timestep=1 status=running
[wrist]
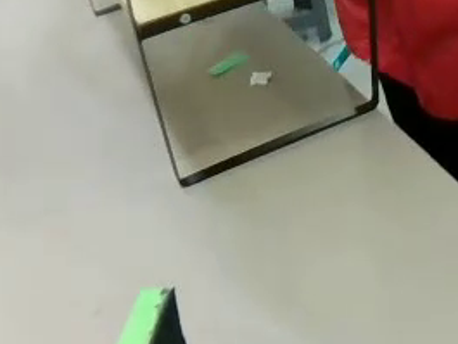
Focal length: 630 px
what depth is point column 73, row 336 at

about 17.8 in

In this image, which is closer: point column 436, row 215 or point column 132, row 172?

point column 436, row 215

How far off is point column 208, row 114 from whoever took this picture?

about 24.9 in

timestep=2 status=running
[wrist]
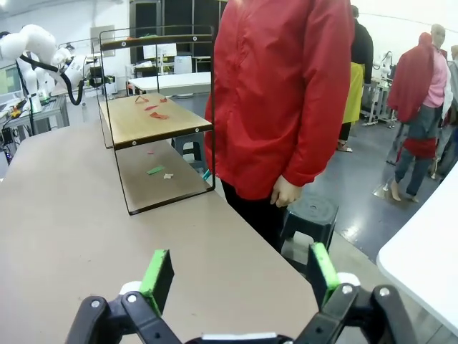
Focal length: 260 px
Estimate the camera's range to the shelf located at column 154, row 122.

about 21.1 in

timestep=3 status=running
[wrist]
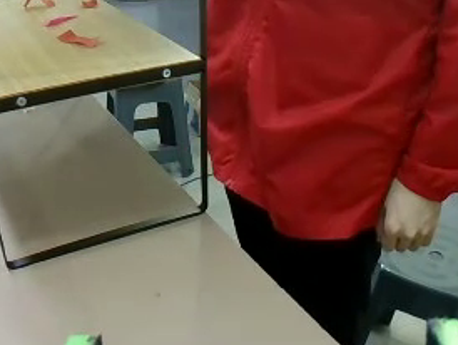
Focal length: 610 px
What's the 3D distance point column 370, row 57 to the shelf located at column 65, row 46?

about 11.8 in

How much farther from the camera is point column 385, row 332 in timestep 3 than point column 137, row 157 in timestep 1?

30.6 in

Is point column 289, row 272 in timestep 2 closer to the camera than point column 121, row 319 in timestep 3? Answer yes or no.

yes

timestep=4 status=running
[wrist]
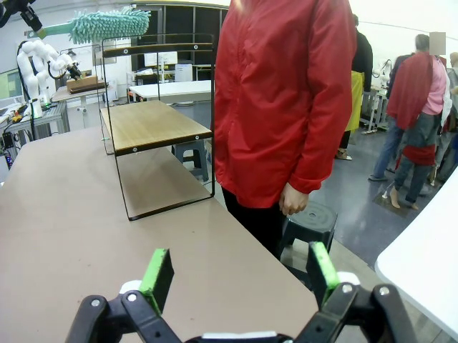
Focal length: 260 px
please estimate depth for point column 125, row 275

about 15.3 in

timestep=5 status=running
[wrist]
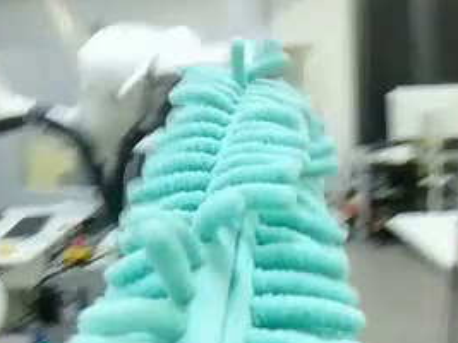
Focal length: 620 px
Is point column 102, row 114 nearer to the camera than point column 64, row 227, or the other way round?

point column 102, row 114

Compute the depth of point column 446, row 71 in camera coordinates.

about 253.9 in

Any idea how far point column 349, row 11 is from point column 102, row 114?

about 233.7 in

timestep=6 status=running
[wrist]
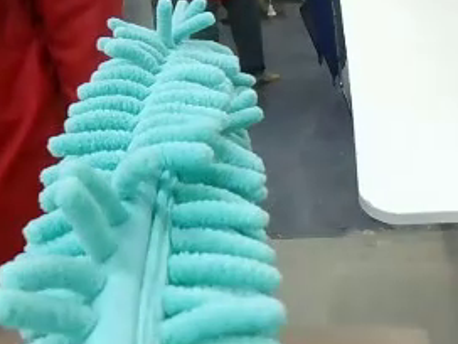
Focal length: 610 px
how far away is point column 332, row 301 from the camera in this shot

about 63.7 in

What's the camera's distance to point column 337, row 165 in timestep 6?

about 84.1 in

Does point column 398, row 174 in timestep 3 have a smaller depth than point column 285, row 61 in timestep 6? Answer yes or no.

yes

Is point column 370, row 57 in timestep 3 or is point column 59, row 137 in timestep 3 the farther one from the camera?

point column 59, row 137 in timestep 3

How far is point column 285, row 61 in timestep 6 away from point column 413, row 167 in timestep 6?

about 90.2 in

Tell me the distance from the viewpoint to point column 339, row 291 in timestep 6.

about 64.6 in

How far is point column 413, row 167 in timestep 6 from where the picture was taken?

about 24.9 in

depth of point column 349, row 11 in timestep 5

about 248.5 in

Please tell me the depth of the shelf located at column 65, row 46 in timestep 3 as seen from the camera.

about 22.6 in

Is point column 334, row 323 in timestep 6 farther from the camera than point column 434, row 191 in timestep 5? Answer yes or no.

no

